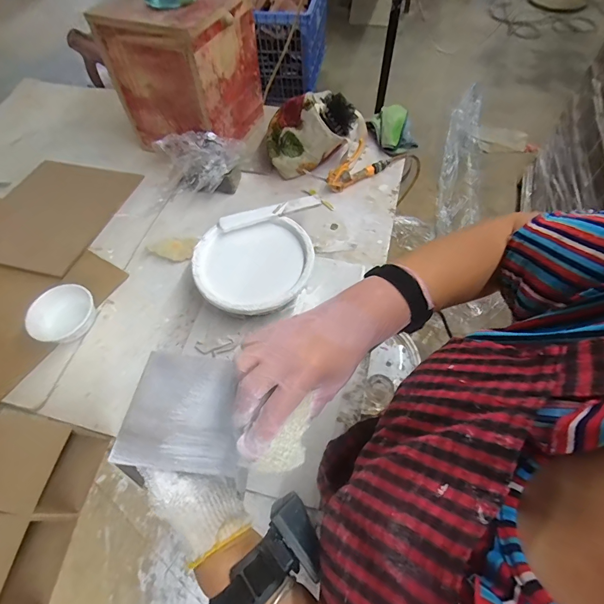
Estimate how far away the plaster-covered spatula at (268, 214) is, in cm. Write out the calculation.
Edges: (218, 226), (319, 198)
True size parallel to the image plane ~ 20.5 cm
Size in the image = sqrt((319 - 218)**2 + (226 - 198)**2) = 105 px
Focal length ~ 360 px
Depth = focal length * true size / size in the image = 360 * 20.5 / 105 = 70.3 cm
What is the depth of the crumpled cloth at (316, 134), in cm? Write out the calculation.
Edges: (266, 134), (367, 134)
True size parallel to the image plane ~ 24.2 cm
Size in the image = 367 - 266 = 101 px
Depth = focal length * true size / size in the image = 360 * 24.2 / 101 = 86.3 cm
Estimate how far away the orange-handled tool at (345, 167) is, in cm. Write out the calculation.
Edges: (365, 144), (326, 184)
True size parallel to the image plane ~ 13.2 cm
Size in the image = sqrt((365 - 326)**2 + (184 - 144)**2) = 56 px
Depth = focal length * true size / size in the image = 360 * 13.2 / 56 = 84.9 cm
